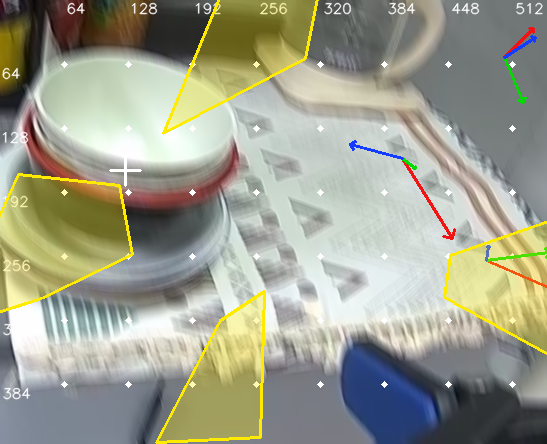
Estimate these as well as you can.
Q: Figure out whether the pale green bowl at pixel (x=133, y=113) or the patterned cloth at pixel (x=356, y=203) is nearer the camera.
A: pale green bowl
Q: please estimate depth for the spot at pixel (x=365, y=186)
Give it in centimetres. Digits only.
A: 69.2
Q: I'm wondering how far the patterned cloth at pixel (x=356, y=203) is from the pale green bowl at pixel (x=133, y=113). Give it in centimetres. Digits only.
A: 26.4
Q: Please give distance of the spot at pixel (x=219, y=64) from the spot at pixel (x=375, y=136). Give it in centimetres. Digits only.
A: 22.1
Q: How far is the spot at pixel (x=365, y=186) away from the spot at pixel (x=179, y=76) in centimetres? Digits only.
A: 27.4
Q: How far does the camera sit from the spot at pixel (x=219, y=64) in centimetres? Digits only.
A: 80.5
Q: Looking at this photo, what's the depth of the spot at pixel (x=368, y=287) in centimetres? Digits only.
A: 56.8
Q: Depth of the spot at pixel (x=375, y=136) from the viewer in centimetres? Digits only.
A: 78.4
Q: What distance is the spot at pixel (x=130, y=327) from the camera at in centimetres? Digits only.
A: 44.9
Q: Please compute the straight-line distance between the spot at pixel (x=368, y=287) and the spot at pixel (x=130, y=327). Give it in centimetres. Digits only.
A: 22.4
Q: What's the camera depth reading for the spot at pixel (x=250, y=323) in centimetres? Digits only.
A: 49.4
